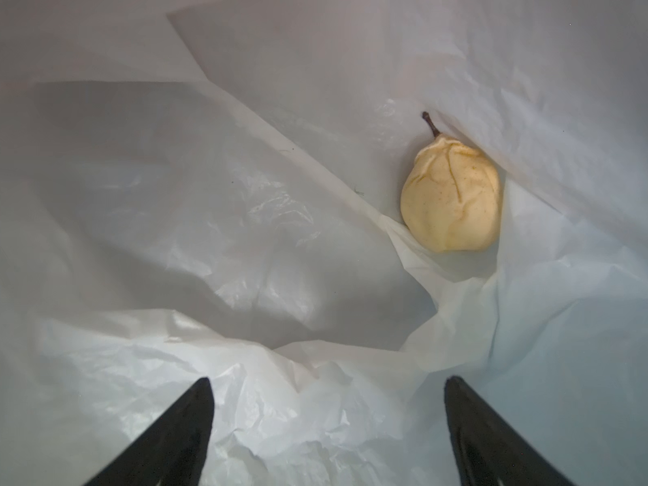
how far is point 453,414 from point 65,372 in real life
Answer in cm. Roughly 22.0 cm.
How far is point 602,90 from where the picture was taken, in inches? Roughly 11.6 in.
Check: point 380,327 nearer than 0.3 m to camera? Yes.
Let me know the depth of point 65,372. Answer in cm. Roughly 17.4 cm.
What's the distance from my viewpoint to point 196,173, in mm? Roughly 191 mm.
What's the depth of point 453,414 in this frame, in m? Roughly 0.088 m.
